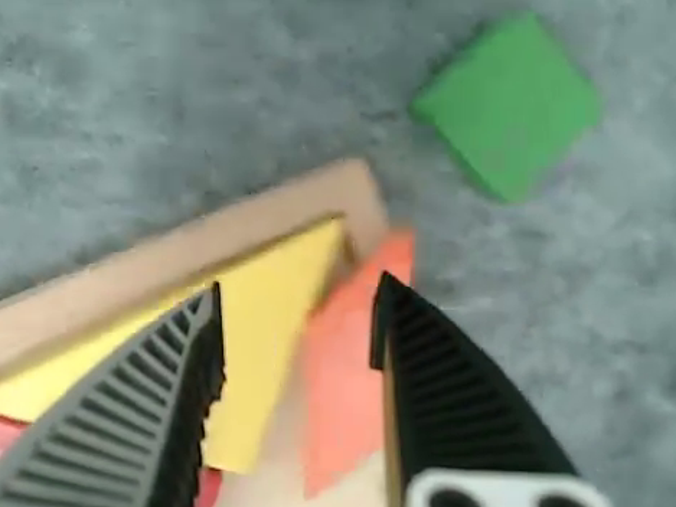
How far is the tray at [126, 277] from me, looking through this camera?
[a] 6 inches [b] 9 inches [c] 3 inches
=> [a]
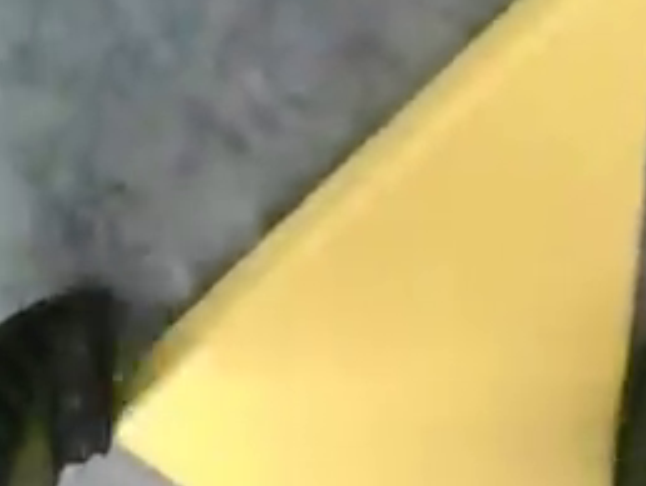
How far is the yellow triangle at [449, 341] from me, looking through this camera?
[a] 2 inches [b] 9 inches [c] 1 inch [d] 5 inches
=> [d]
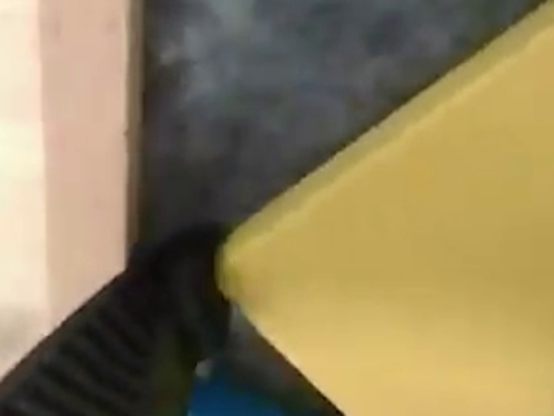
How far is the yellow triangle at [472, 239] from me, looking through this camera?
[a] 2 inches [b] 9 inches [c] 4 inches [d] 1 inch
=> [c]
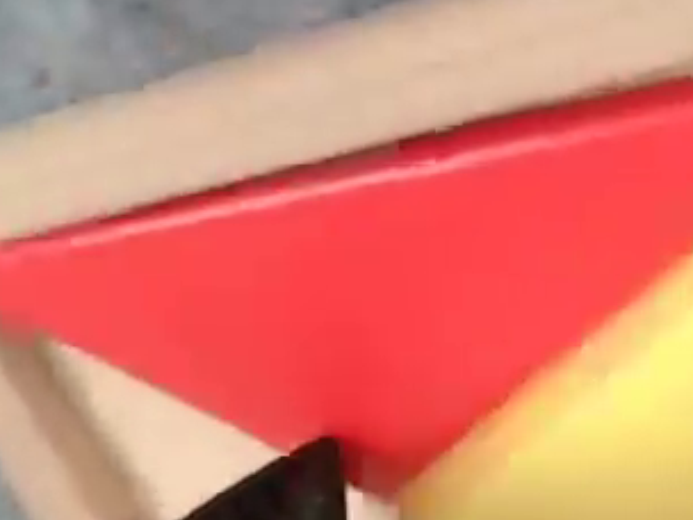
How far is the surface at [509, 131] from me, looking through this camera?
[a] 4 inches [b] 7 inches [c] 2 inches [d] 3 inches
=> [a]
